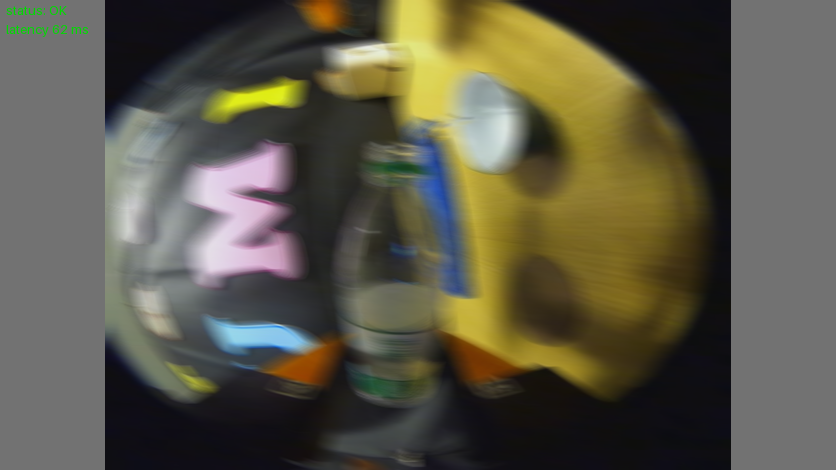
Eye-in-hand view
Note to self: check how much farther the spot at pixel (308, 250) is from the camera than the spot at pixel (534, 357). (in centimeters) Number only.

23.6

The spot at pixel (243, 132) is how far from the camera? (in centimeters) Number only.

33.8

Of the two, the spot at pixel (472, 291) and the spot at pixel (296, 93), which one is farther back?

spot at pixel (296, 93)

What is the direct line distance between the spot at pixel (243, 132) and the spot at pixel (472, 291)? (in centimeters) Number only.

68.2

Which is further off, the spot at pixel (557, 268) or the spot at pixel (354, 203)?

spot at pixel (354, 203)

